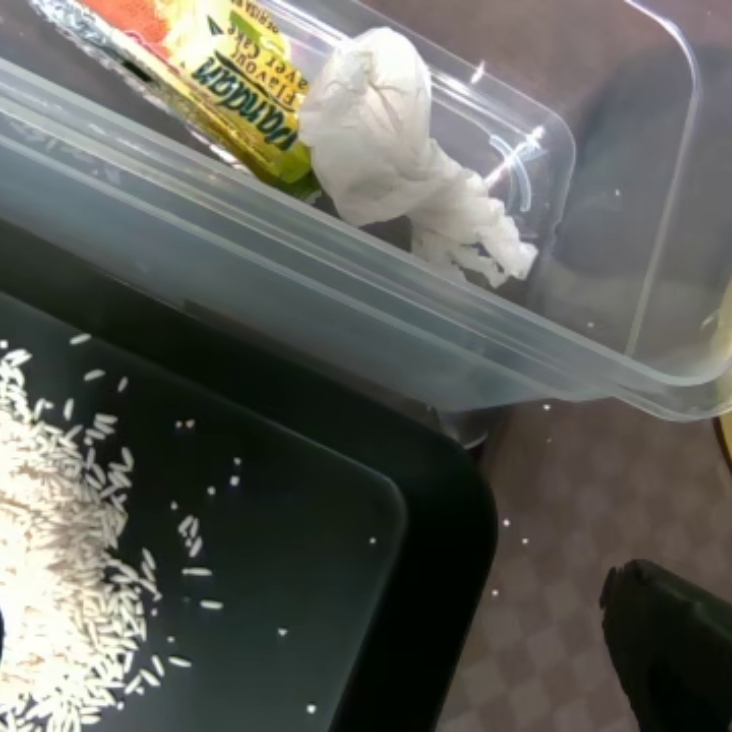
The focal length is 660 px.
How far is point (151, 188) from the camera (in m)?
0.130
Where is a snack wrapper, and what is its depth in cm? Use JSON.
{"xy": [196, 51], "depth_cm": 21.5}
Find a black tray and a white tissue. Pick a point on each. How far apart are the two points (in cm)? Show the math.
Black tray: pixel (354, 476), depth ≈ 21.6 cm
White tissue: pixel (389, 175), depth ≈ 18.6 cm
Difference across the image ≈ 9.0 cm
Depth difference = 21.6 - 18.6 = 3.0 cm
Straight-line distance = sqrt(difference across the image^2 + depth difference^2) = sqrt(9.0^2 + 3.0^2) = 9.5 cm
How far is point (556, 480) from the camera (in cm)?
23.3
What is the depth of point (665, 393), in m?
0.130
